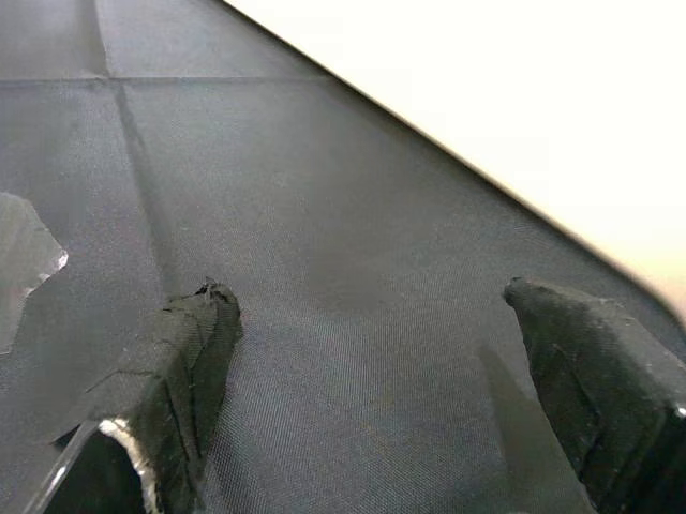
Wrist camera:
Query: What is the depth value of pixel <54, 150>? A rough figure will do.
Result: I'd estimate 163 millimetres.
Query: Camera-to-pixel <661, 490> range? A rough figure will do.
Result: Depth: 62 millimetres.
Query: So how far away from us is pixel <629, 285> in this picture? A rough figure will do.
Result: Approximately 162 millimetres.
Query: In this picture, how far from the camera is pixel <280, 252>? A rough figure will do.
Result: Maybe 150 millimetres.
